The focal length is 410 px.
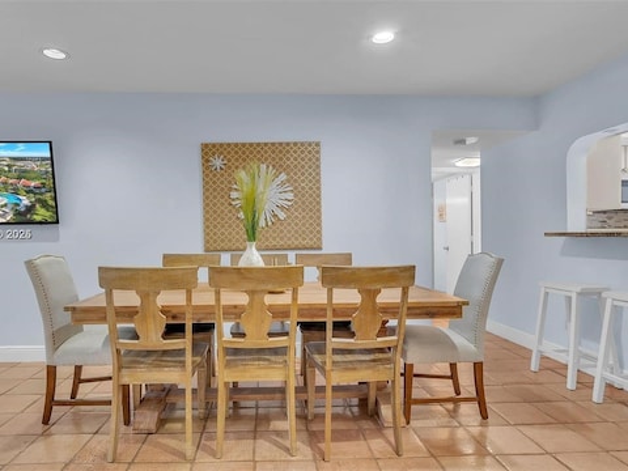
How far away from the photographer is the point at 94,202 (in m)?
3.54

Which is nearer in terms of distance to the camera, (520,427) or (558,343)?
(520,427)

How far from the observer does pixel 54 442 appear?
2.11 metres

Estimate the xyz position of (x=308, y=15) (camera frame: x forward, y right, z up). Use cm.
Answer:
(235, -4, 125)

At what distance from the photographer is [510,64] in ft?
10.4

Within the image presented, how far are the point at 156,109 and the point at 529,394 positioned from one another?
144 inches

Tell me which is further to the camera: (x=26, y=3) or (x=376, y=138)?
(x=376, y=138)

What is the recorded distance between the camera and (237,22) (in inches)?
94.2

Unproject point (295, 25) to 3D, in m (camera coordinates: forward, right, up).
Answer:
(2.46, -0.12, 1.25)

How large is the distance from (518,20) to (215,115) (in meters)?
2.37

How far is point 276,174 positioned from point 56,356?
2222mm

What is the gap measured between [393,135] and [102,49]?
96.9 inches

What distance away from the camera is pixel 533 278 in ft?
13.2

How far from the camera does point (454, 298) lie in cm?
222

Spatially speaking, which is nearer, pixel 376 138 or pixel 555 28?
pixel 555 28

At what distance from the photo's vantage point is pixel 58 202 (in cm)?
350

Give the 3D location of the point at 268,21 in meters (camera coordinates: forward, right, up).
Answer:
(2.40, -0.27, 1.25)

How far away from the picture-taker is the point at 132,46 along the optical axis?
263 cm

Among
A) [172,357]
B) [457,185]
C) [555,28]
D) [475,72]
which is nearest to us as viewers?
[172,357]

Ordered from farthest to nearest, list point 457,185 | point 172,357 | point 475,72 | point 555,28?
point 457,185, point 475,72, point 555,28, point 172,357

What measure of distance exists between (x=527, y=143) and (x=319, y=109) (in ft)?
6.66

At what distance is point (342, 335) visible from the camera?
2.57 metres

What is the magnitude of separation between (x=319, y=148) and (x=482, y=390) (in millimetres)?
2296
